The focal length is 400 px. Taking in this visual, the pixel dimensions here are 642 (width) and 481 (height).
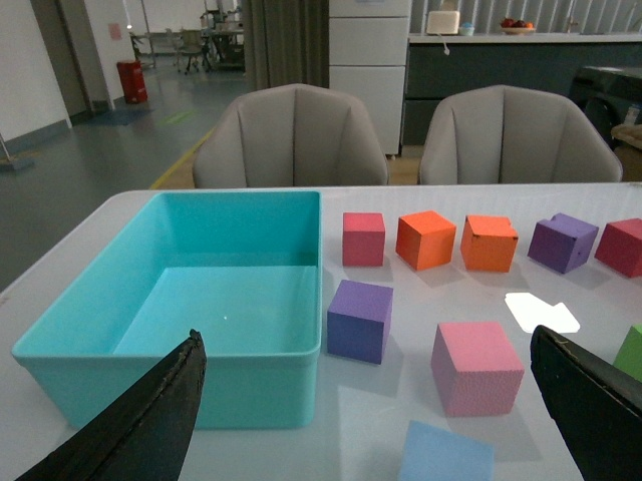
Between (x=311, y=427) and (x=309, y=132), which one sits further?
(x=309, y=132)

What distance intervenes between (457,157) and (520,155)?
0.513 ft

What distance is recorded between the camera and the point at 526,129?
992mm

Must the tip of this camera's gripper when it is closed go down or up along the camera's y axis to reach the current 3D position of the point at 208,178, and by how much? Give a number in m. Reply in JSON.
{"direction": "up", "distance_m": 0.182}

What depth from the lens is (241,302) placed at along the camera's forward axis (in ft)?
1.682

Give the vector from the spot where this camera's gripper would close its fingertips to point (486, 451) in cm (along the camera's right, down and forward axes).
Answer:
(10.5, 12.0, 17.2)

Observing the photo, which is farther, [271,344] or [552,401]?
[271,344]

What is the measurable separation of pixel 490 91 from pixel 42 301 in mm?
1044

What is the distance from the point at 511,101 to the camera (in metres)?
1.004

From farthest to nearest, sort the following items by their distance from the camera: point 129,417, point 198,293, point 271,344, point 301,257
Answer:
1. point 301,257
2. point 198,293
3. point 271,344
4. point 129,417

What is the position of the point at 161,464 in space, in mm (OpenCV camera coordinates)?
(-31, 43, 78)

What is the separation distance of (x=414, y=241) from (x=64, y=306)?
41.8 cm

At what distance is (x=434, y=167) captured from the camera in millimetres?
943

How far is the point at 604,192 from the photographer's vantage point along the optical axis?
2.680ft

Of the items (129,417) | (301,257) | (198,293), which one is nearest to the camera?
(129,417)

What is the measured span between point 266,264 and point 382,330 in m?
0.246

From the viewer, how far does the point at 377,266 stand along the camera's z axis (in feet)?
1.920

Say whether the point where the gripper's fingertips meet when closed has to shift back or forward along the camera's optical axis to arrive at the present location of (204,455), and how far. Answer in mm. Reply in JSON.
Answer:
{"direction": "forward", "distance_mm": 236}

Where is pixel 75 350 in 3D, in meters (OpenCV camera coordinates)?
(-0.228, 0.097, 0.369)

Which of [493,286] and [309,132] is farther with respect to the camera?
[309,132]

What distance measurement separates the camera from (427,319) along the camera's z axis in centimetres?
48.7

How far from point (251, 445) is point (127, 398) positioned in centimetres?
30.7

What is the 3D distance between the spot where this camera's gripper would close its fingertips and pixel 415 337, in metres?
0.382

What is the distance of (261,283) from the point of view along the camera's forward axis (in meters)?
0.549

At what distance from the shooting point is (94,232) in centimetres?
68.7

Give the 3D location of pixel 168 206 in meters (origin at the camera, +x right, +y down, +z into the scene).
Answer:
(-0.219, -0.056, 0.572)

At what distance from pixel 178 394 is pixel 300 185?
979 millimetres
